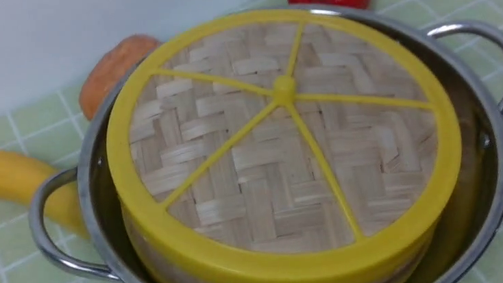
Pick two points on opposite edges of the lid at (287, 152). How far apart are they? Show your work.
Physical span ≈ 19.9 cm
Opposite edges: (108, 134), (457, 170)
Span in the image = √((457 − 108)² + (170 − 134)²) = 351 px
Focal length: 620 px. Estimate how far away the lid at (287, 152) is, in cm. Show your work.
Depth = focal length × physical span / span in the image = 620 × 19.9 / 351 = 35.2 cm
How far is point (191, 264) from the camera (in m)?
0.320
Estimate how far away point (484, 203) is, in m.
0.358
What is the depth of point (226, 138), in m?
0.344
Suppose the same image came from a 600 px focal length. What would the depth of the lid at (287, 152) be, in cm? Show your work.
Depth = focal length × physical span / span in the image = 600 × 19.9 / 351 = 34.0 cm
